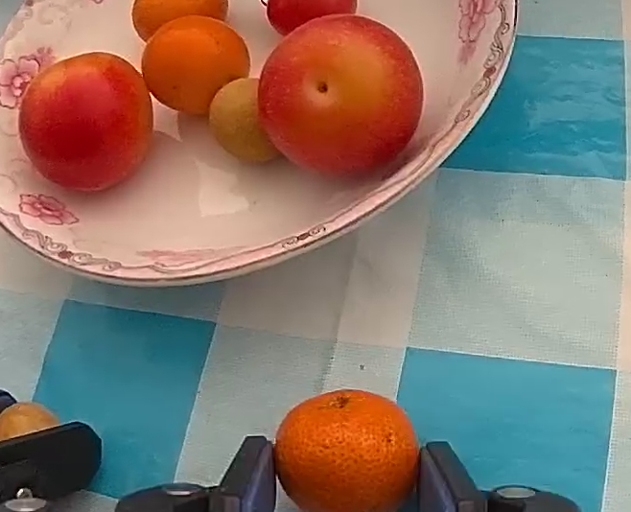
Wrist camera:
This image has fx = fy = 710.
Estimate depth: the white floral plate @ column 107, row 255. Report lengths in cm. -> Around 19.2 cm
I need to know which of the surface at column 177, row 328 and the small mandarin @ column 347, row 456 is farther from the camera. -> The surface at column 177, row 328
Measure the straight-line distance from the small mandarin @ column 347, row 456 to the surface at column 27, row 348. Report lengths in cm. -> Around 13.3 cm
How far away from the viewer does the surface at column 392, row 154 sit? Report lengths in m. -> Around 0.187 m
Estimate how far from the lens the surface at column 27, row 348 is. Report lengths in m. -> Around 0.220 m
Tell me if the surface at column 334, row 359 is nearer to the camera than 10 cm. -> No
